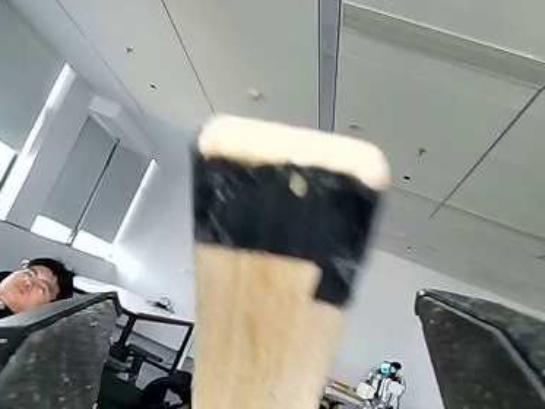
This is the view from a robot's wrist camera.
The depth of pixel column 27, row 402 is 6 centimeters.
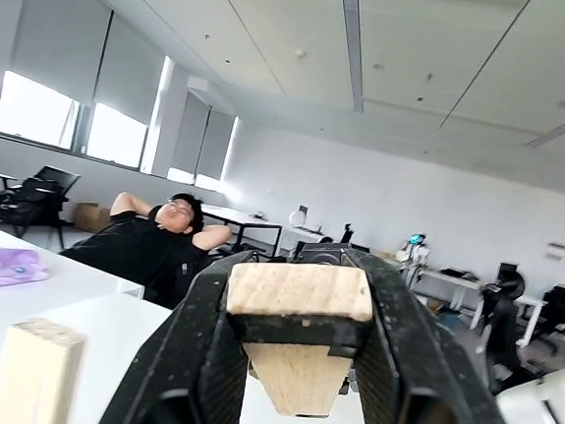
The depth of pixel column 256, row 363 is 8 centimeters.
